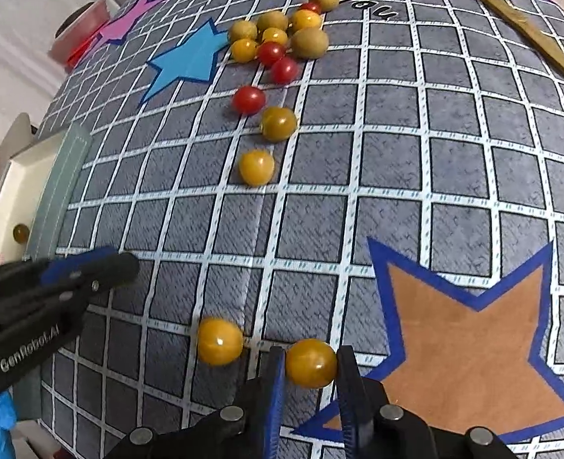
Input: Depth-wise, which is further back, the spot at (160,194) or the spot at (480,302)? Return JSON.
Output: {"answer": "spot at (160,194)"}
Input: What distance is the spot at (449,168) from the camera at (cm)? Return JSON.
Output: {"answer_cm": 14.8}
Input: What's the depth of the spot at (136,56) in this frame (cm)? Return JSON.
Output: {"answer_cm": 30.7}
Input: Which one is less deep in the scene, the spot at (212,313) or the spot at (500,387)? Return JSON.
Output: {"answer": "spot at (500,387)"}
Input: Estimate the distance from the camera to the spot at (84,192). Measure in cm. Return JSON.
Output: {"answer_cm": 24.0}
Input: Give the 3D distance separating the spot at (160,194) and the spot at (449,168). Measure in cm. Return JSON.
Output: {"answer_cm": 18.7}
